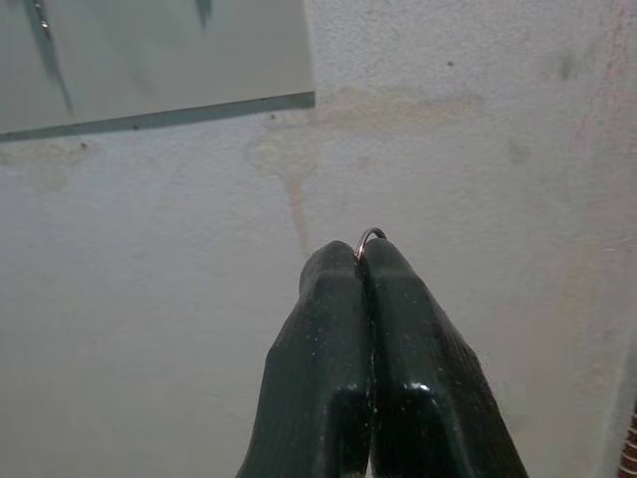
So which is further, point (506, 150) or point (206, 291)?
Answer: point (206, 291)
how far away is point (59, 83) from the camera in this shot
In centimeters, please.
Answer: 31.7
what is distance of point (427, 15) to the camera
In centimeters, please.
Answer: 26.8
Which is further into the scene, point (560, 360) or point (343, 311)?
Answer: point (560, 360)
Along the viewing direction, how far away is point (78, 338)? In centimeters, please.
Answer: 45.8
